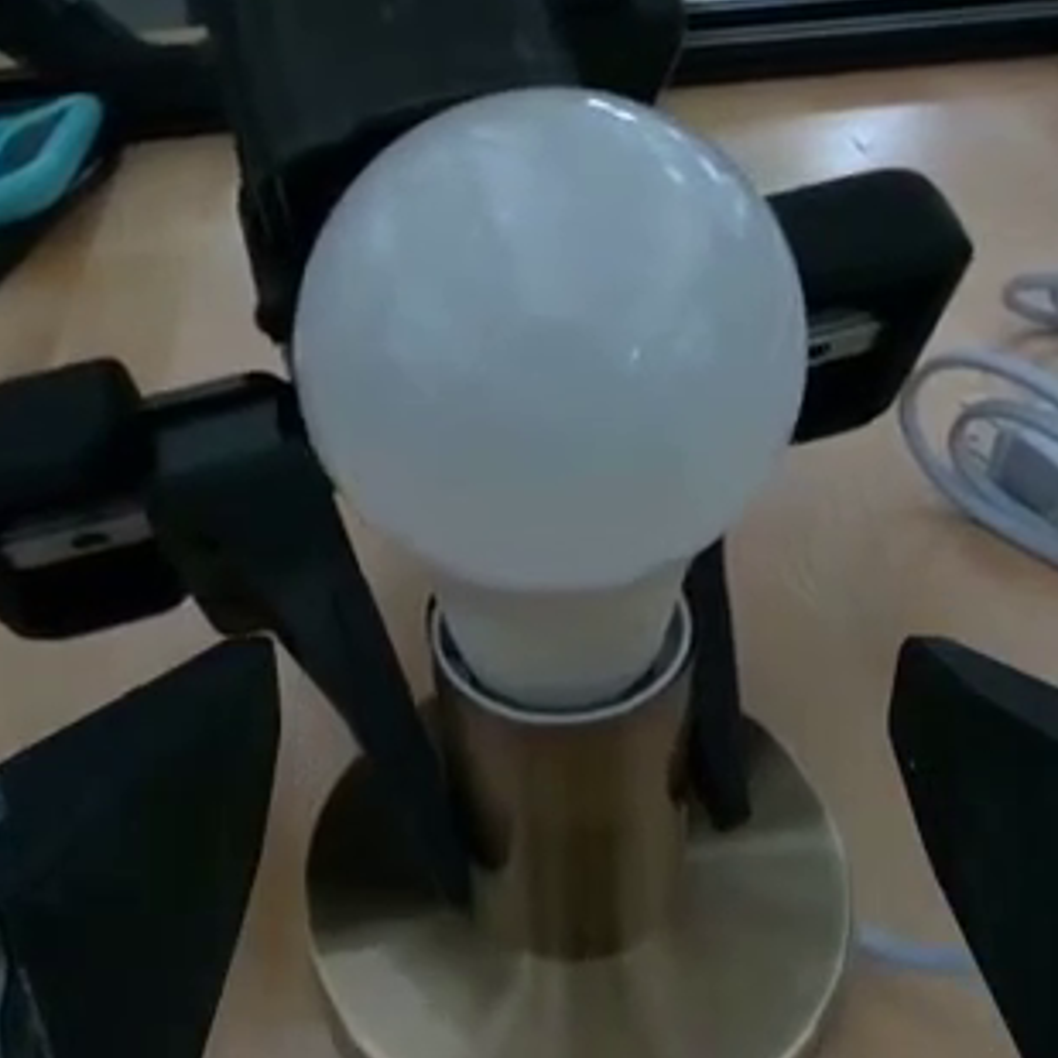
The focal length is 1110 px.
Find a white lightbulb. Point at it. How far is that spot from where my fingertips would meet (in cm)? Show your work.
Where the fingertips would meet: pixel (586, 682), depth: about 10.9 cm
White lightbulb: pixel (549, 316), depth: about 10.2 cm
Forward = object depth - fingertip depth = 10.2 - 10.9 = -0.7 cm
Right of the fingertips: about -0.4 cm
Down from the fingertips: about -3.5 cm
Distance = sqrt(forward^2 + right^2 + down^2) = sqrt((-0.7)^2 + (-0.4)^2 + (-3.5)^2) = 3.6 cm
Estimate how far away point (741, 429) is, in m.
0.109
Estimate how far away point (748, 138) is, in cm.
49.0
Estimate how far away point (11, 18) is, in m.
0.484
